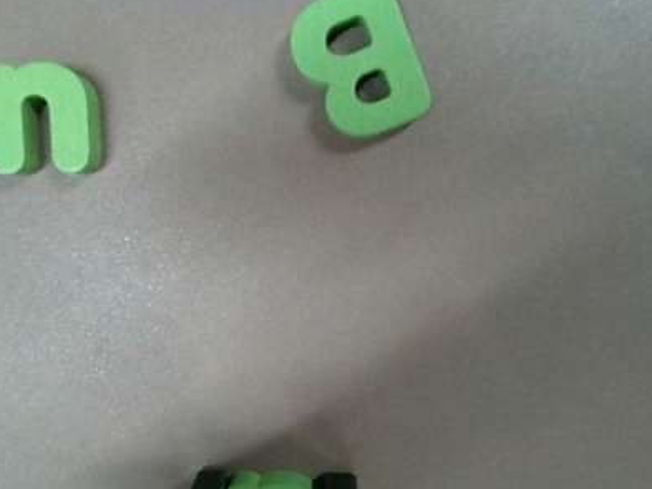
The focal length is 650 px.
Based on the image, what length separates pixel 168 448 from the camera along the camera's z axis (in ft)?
0.497

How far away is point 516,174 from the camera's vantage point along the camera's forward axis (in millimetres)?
149

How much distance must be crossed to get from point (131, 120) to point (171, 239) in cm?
2.9

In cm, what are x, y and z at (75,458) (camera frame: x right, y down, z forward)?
(-6.1, 5.2, 15.1)

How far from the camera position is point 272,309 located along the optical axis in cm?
15.0

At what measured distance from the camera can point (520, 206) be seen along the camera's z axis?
150 mm

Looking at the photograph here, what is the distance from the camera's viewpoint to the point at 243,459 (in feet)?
0.498

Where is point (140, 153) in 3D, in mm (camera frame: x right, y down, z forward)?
(-43, -21, 148)

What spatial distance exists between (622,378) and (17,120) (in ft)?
0.494

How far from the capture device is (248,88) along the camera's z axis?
14.8 cm

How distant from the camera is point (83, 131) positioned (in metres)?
0.141

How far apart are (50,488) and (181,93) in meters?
0.100

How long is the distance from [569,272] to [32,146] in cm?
12.6

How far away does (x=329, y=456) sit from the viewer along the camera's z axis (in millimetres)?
152

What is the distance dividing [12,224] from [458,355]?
4.29 inches

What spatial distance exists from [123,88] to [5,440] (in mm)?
89

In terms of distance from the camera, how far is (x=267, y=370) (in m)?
0.151

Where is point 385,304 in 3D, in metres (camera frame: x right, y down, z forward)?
(0.014, 0.014, 0.150)
